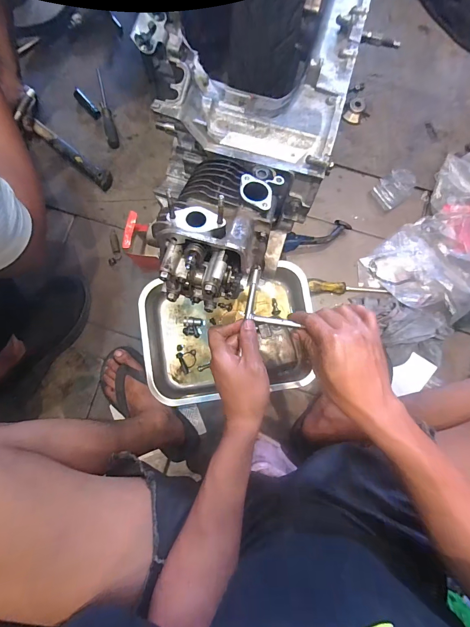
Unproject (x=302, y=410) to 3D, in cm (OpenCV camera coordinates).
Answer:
(14.3, 20.7, 65.2)

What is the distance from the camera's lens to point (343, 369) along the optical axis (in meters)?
0.31

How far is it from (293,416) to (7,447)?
0.51 meters

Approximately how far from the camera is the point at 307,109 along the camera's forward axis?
0.37m

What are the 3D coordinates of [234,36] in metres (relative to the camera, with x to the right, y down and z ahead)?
(-0.001, -0.375, 0.415)

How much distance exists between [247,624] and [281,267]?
52.1 cm

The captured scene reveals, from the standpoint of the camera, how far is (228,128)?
371 mm

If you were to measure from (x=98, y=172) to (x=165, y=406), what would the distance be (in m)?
0.55

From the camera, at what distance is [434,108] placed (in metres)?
0.77

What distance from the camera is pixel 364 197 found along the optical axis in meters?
0.73

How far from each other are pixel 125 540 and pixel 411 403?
15.52 inches

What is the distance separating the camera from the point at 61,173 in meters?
0.74

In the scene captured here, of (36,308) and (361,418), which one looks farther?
(36,308)

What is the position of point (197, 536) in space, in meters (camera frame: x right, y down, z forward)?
(-0.038, 0.231, 0.318)

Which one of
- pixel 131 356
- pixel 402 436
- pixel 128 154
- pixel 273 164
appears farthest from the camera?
pixel 128 154

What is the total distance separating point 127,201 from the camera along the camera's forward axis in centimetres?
72.1

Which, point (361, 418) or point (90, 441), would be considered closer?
point (361, 418)

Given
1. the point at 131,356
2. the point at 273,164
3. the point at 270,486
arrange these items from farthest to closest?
the point at 131,356 > the point at 270,486 > the point at 273,164

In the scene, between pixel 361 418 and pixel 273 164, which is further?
pixel 273 164

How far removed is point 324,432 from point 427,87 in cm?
87.4

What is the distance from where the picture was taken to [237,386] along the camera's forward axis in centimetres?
34.5

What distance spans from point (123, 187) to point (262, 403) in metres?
0.63

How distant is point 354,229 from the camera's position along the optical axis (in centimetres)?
72.1
